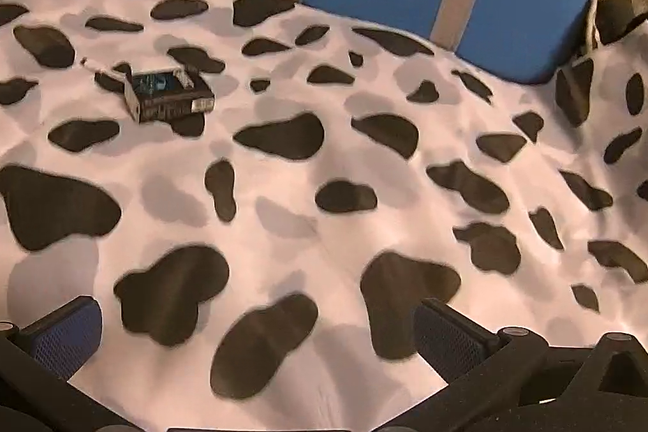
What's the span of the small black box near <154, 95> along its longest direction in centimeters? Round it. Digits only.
8

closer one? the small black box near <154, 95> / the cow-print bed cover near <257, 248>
cow-print bed cover

